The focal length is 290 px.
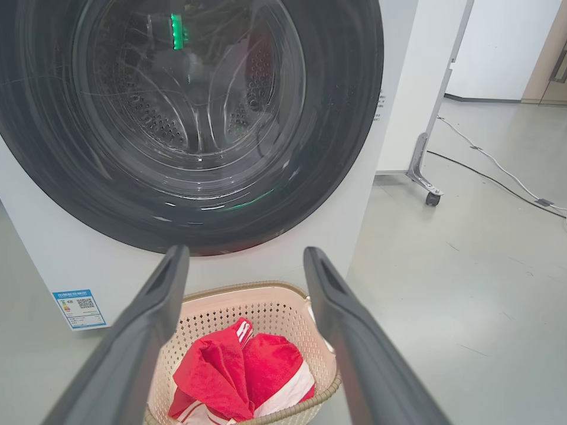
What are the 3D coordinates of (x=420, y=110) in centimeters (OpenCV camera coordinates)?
(49.3, -36.9, 108.3)

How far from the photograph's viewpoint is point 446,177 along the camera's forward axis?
1.374 meters

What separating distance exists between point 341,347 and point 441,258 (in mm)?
911

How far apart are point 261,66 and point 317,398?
435 millimetres

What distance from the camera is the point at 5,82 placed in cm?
26.5

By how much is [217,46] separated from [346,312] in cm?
39.1

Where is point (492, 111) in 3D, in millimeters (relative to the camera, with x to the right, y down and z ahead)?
(1830, -883, 2657)

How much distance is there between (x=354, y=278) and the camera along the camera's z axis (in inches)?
29.96

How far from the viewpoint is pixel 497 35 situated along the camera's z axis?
266.6cm

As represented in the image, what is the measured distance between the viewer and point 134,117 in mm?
385

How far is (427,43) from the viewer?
37.27 inches

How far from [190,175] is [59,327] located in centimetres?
44.1

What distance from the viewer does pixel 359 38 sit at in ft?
1.094

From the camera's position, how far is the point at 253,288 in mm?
515

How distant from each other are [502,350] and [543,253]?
47.9cm

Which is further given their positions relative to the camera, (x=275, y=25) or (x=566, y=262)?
(x=566, y=262)

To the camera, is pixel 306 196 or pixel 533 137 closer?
pixel 306 196

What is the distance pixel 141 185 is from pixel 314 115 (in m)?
0.263

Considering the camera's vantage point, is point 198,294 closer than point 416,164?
Yes

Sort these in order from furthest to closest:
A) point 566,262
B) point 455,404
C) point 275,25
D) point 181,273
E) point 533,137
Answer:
point 533,137, point 566,262, point 455,404, point 275,25, point 181,273

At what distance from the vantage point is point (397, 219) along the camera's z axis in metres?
1.031

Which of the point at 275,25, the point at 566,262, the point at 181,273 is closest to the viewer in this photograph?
the point at 181,273

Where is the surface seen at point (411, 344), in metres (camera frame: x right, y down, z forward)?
(0.256, 0.267, 0.612)
